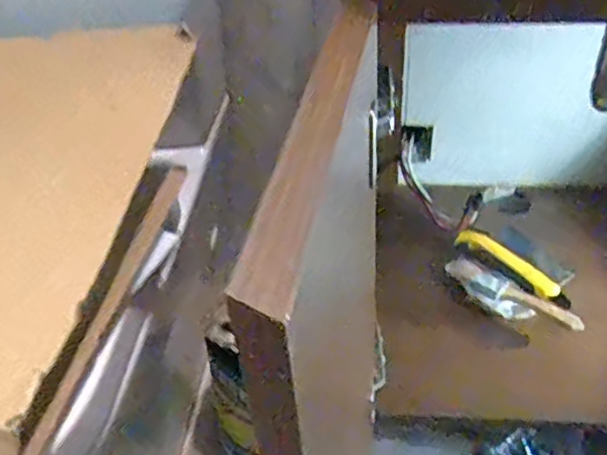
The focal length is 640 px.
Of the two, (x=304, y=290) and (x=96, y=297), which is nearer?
(x=96, y=297)

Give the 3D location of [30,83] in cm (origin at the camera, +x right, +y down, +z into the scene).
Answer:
(-30.3, -16.0, 71.7)

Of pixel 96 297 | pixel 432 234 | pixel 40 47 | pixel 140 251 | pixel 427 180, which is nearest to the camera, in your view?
pixel 96 297

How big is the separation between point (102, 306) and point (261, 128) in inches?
17.73

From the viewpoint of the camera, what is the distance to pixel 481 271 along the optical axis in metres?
0.80

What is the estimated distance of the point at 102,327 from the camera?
0.51 metres

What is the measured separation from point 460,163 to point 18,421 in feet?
2.44

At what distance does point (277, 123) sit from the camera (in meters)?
0.89

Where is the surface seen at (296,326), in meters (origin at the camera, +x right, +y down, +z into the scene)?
(-0.010, 0.137, 0.884)

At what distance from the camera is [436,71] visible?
0.83 m

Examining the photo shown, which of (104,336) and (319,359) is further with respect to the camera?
(319,359)

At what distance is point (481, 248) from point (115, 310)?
0.47m

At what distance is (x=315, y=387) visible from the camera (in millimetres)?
872

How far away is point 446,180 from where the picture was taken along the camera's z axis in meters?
1.03

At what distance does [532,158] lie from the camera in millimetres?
902

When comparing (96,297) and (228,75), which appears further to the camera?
(228,75)

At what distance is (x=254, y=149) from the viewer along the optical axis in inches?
34.79

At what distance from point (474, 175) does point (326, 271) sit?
29.4cm

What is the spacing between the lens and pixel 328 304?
2.907ft

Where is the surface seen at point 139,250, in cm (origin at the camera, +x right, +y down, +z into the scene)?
(-14.4, 2.0, 56.5)

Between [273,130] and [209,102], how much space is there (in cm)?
9.9

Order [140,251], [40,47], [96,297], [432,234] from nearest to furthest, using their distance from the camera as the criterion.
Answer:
[96,297] < [140,251] < [40,47] < [432,234]

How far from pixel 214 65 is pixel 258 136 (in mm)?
112
